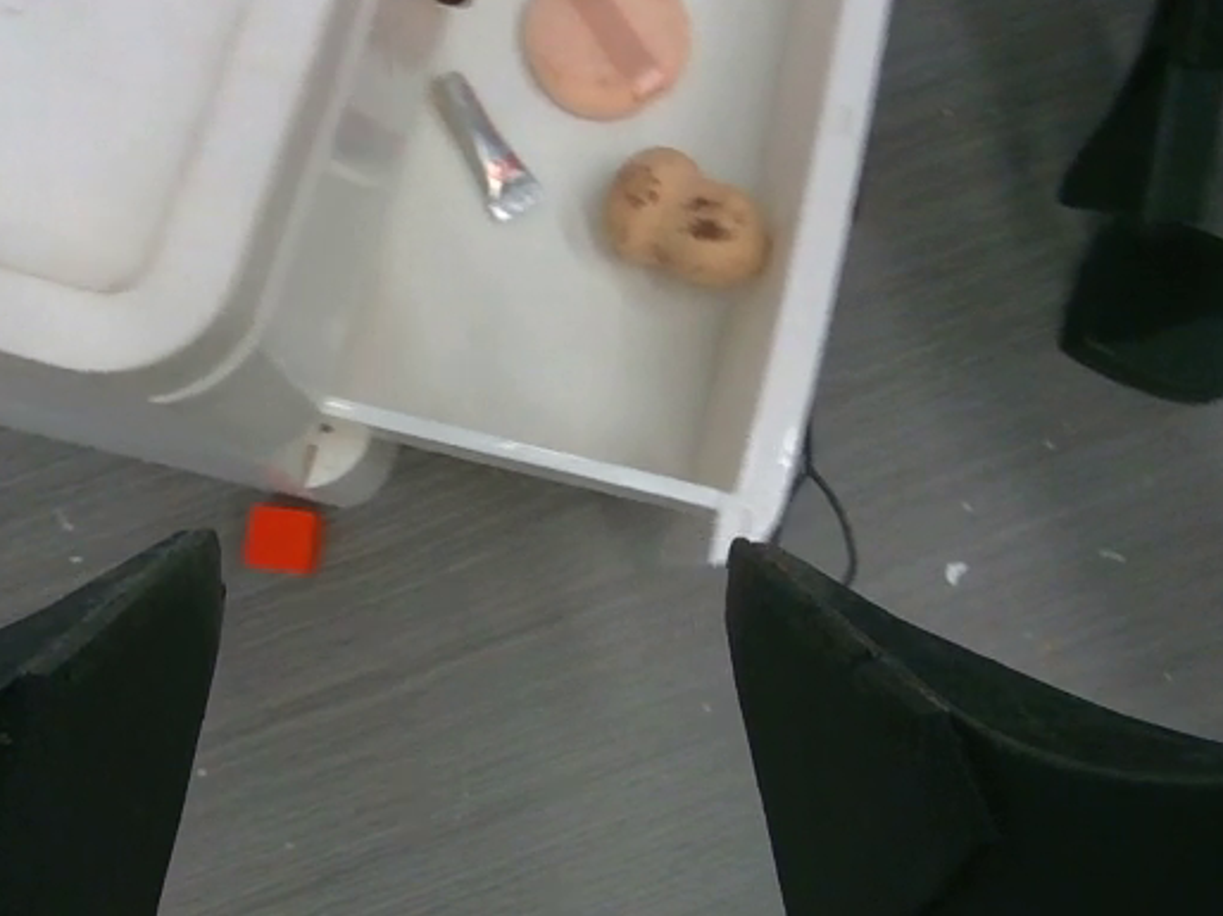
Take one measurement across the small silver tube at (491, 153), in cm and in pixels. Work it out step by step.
Real size: about 5.5 cm
Opposite edges: (450, 71), (520, 212)
Size in the image = sqrt((520 - 450)^2 + (212 - 71)^2) = 157 px
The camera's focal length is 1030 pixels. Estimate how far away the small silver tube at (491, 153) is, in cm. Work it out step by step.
Distance = focal length * real size / size in the image = 1030 * 5.5 / 157 = 36.1 cm
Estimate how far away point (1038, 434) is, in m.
0.428
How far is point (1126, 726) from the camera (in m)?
0.080
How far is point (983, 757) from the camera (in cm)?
7.3
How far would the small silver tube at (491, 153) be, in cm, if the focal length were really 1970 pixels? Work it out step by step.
Distance = focal length * real size / size in the image = 1970 * 5.5 / 157 = 69.0 cm
